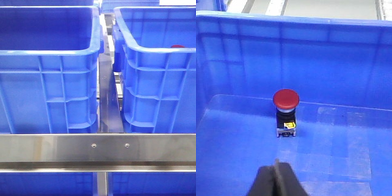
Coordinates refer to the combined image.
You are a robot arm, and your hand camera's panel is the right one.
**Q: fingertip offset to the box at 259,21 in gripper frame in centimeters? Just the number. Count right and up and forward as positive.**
[-2.0, 3.2, 35.1]

